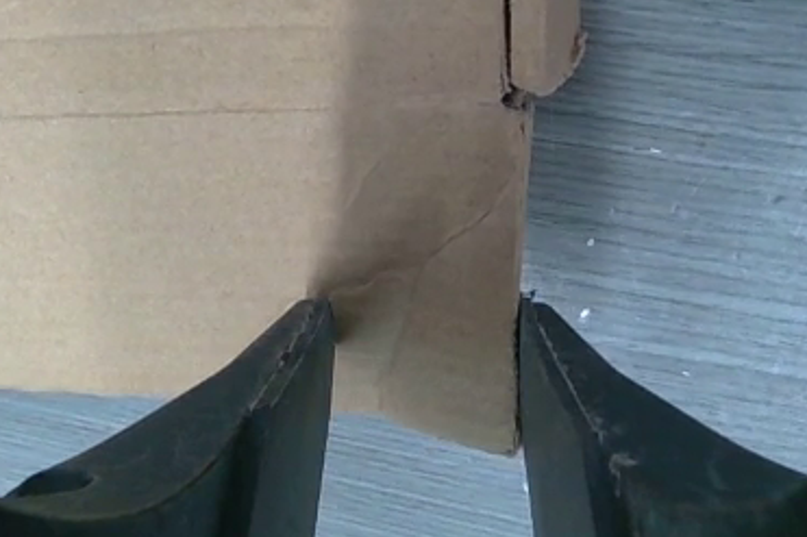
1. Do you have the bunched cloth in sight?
No.
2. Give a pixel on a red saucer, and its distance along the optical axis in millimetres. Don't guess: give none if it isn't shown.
none
